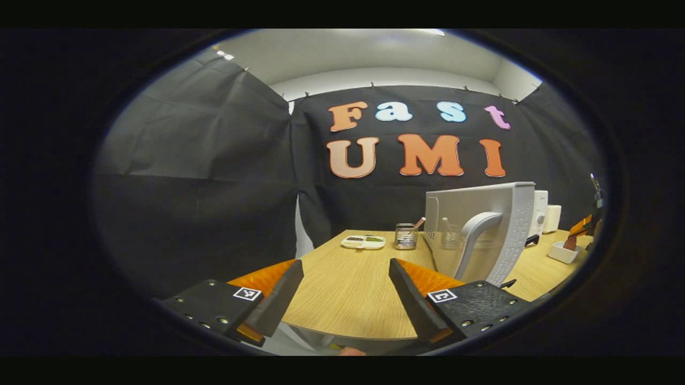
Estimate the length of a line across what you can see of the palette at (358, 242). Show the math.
Real size ≈ 17.2 cm
Endpoints: (341, 242), (385, 242)
Apparent size = 385 - 341 = 44 px
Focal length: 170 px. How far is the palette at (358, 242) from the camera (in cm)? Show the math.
Depth = focal length * real size / apparent size = 170 * 17.2 / 44 = 66.5 cm
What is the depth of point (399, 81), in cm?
114.0
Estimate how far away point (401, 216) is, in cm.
94.6
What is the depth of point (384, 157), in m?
0.987
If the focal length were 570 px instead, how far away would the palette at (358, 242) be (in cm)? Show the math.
Depth = focal length * real size / apparent size = 570 * 17.2 / 44 = 222.8 cm
